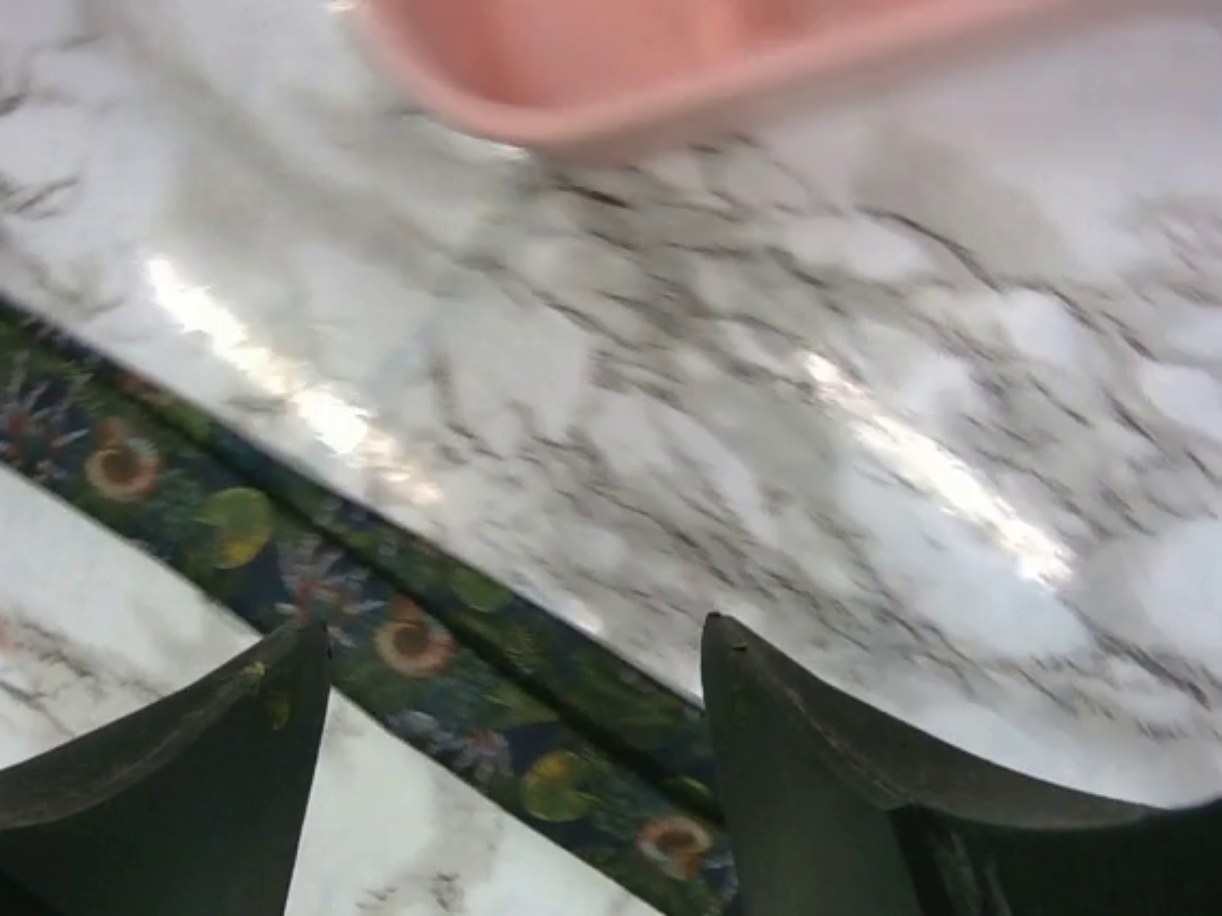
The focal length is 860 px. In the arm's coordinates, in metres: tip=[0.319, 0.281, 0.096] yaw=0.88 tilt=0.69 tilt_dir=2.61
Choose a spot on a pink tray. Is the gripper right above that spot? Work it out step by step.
Pink tray: at (580, 81)
Where the gripper would land: (562, 543)
Offset right in the image ≈ 0.006 m
Offset up in the image ≈ 0.112 m
Image right, in the arm's axes = (cos(yaw), sin(yaw)) = (cos(0.88), sin(0.88)) = (0.637, 0.771)
Image up, in the arm's axes = (-sin(yaw), cos(yaw)) = (-0.771, 0.637)
Move = offset right · image right + offset up · image up = 0.006 · (0.637, 0.771) + 0.112 · (-0.771, 0.637) = (-0.083, 0.076) m
Target = tip + move = (0.319, 0.281) + (-0.083, 0.076) = (0.236, 0.357) m
Length of the move = √((-0.083)² + 0.076²) = 0.113 m
Lined up (within 0.02 m)? 0.113 ≥ 0.02, so no
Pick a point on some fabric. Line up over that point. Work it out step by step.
Fabric: at (576, 743)
Where the gripper would land: (562, 543)
Offset right in the image ≈ 0.004 m
Offset up in the image ≈ -0.052 m
Image right, in the arm's axes = (cos(yaw), sin(yaw)) = (cos(0.88), sin(0.88)) = (0.637, 0.771)
Image up, in the arm's axes = (-sin(yaw), cos(yaw)) = (-0.771, 0.637)
Move = offset right · image right + offset up · image up = 0.004 · (0.637, 0.771) + (-0.052) · (-0.771, 0.637) = (0.043, -0.030) m
Target = tip + move = (0.319, 0.281) + (0.043, -0.030) = (0.362, 0.251) m
Length of the move = √(0.043² + (-0.030)²) = 0.052 m
Lined up before moving (within 0.02 m)? 0.052 ≥ 0.02, so no
